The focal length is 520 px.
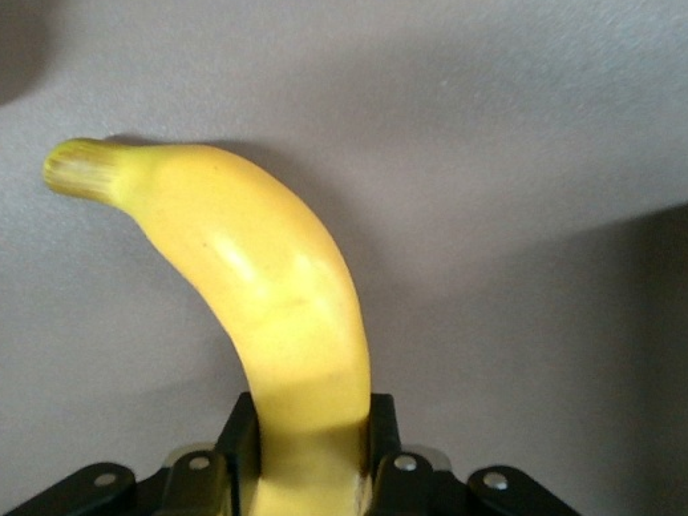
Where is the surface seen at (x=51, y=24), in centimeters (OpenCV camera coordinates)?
(-8.9, -7.1, 15.3)

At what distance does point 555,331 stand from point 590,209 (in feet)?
0.144

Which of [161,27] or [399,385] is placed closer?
[161,27]

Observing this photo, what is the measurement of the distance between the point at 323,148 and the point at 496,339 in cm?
8.9

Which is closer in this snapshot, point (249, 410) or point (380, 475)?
point (380, 475)

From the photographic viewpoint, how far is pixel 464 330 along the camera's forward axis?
0.179 metres

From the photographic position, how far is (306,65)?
0.157 metres

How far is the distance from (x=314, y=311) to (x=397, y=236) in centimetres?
5.2

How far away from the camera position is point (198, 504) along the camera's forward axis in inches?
3.89

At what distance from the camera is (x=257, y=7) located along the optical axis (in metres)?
0.153

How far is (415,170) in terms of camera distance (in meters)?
0.166

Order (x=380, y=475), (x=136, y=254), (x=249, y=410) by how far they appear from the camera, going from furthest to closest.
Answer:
1. (x=136, y=254)
2. (x=249, y=410)
3. (x=380, y=475)

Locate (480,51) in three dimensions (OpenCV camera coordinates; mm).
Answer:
(42, -64, 157)

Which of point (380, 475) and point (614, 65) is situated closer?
point (380, 475)

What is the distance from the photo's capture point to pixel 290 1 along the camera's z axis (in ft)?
0.502

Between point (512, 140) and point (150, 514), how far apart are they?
0.468ft

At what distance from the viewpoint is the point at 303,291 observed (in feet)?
0.425

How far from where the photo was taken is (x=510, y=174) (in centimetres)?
16.7

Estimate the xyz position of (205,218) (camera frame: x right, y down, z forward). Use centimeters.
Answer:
(-3.4, -1.0, 12.8)

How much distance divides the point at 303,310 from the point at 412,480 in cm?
4.7

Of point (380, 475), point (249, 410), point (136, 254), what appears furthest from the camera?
point (136, 254)

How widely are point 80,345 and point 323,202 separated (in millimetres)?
98

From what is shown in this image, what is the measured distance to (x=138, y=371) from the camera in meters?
0.182
